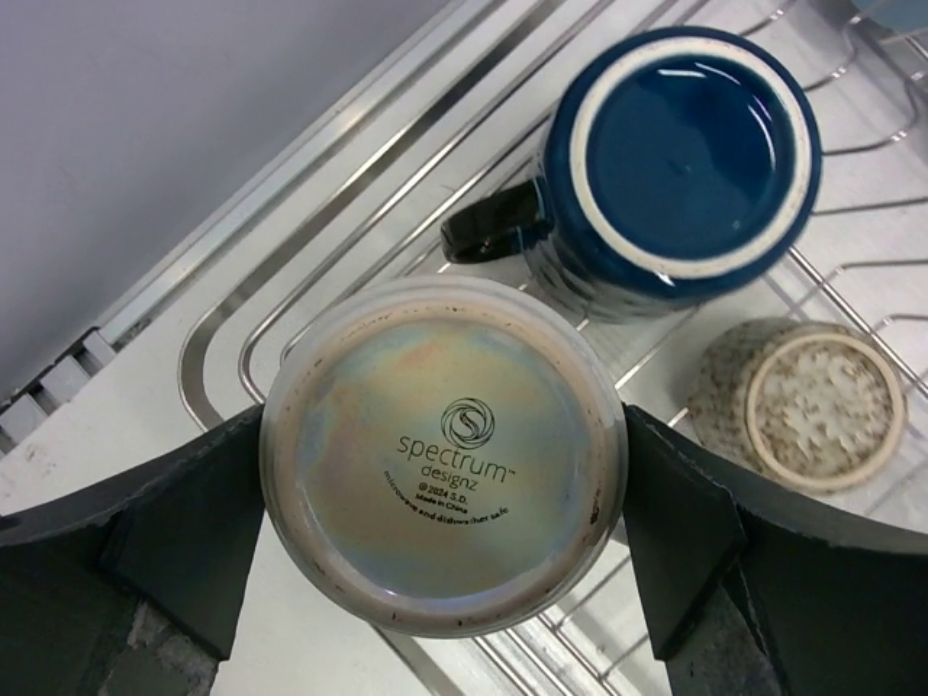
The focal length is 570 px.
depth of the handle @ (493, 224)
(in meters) 0.193 meters.
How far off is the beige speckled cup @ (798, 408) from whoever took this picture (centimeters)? 20.9 centimeters.
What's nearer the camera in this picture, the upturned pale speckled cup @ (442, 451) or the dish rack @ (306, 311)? The upturned pale speckled cup.
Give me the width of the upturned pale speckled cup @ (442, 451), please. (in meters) 0.080 meters.
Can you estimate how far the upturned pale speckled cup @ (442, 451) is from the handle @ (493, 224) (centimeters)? 9.9 centimeters.
